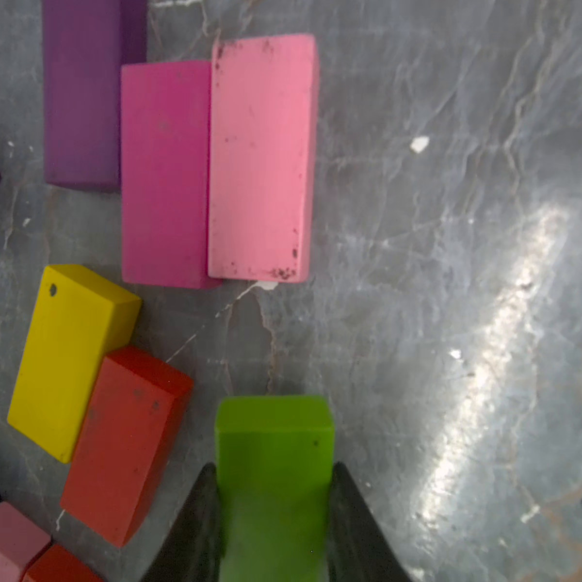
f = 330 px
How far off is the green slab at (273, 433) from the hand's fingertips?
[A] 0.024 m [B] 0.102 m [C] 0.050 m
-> A
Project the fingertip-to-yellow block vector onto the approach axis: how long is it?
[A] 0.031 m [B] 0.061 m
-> A
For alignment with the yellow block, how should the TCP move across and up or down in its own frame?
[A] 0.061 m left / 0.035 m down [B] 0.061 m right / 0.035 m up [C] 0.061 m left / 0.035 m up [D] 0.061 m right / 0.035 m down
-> C
